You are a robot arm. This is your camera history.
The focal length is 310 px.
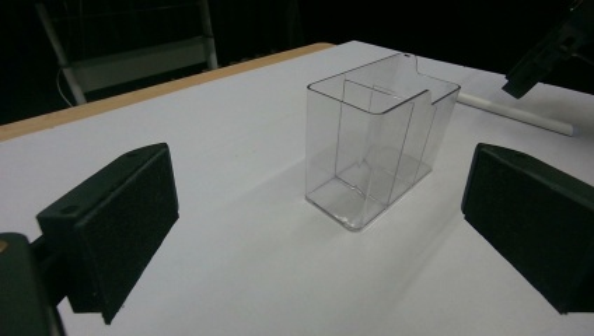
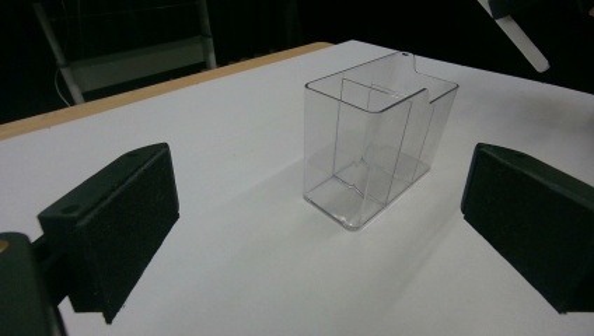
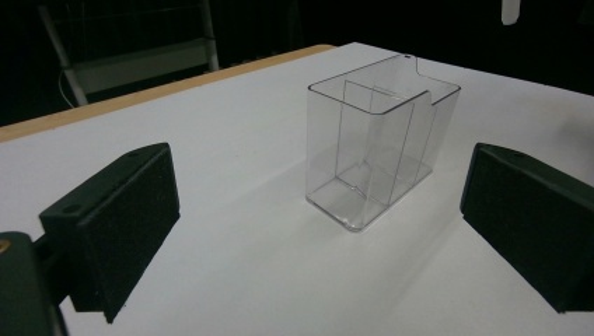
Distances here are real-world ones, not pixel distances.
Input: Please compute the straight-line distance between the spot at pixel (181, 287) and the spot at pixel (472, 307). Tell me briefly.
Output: roughly 7.4 inches
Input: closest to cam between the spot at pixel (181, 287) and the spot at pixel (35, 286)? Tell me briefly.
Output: The spot at pixel (35, 286) is in front.
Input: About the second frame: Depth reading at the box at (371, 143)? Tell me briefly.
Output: About 7.5 inches from the camera.
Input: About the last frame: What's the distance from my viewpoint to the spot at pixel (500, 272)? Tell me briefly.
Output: About 8.2 inches.
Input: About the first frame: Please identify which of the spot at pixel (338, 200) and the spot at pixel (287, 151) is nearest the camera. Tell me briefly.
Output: It looks like the spot at pixel (338, 200) is nearer.
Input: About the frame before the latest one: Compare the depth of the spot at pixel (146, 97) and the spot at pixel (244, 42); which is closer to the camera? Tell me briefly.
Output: The spot at pixel (146, 97) sits closer.
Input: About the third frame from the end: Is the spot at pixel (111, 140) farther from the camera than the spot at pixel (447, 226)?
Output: Yep
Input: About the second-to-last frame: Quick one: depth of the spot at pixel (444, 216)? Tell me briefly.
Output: Approximately 9.9 inches.
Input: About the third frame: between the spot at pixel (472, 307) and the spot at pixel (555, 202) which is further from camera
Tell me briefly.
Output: The spot at pixel (472, 307) is the farther one.
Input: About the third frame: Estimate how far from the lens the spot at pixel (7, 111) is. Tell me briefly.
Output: Approximately 55.8 inches.
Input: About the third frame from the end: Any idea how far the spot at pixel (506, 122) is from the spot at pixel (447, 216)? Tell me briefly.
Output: Approximately 8.5 inches.
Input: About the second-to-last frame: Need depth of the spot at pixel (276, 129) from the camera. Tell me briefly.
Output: Maybe 14.6 inches.
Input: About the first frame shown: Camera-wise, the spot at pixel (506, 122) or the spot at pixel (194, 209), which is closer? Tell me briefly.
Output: The spot at pixel (194, 209).
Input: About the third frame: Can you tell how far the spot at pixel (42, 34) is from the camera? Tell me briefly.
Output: Estimated at 52.9 inches.
